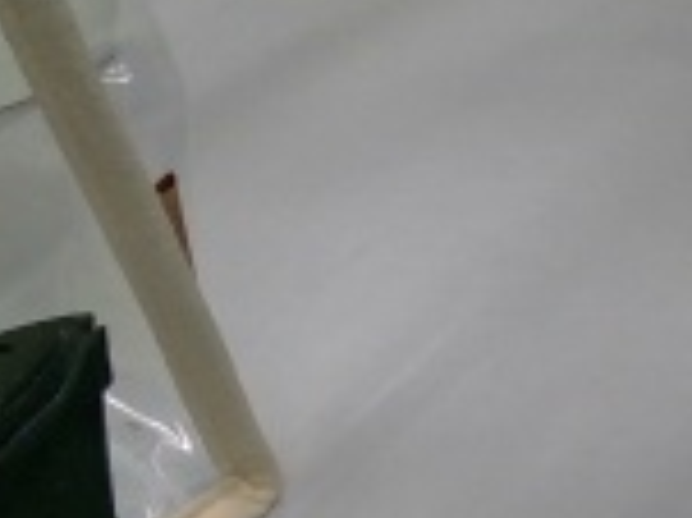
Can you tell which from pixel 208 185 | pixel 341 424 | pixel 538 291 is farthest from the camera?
pixel 208 185

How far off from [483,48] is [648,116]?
0.074 metres

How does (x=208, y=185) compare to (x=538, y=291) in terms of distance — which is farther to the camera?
(x=208, y=185)

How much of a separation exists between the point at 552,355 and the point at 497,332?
1.5 cm

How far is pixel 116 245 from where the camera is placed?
153mm

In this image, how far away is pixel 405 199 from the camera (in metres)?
0.269

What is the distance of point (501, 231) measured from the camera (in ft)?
0.817

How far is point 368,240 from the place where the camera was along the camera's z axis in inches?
10.04

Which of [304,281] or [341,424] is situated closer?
[341,424]

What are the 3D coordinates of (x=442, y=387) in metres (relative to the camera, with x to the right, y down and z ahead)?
(0.020, 0.027, 0.205)

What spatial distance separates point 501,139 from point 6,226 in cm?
14.2

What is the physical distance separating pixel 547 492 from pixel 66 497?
0.359 feet

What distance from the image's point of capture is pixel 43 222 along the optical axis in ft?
0.954

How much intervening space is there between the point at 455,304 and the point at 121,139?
4.08 inches

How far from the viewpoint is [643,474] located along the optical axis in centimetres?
17.6

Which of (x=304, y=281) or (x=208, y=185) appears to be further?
(x=208, y=185)

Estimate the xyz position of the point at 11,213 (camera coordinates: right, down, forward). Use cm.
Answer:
(-9.6, -1.2, 29.7)

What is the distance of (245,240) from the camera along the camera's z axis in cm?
26.4

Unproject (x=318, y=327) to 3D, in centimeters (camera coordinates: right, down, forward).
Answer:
(-0.6, 1.6, 22.8)

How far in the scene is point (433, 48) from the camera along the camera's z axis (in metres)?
0.347

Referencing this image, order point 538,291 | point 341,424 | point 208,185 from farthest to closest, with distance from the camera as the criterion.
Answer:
point 208,185
point 538,291
point 341,424

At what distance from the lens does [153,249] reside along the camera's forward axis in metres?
0.153

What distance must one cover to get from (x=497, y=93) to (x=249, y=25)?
0.121 meters
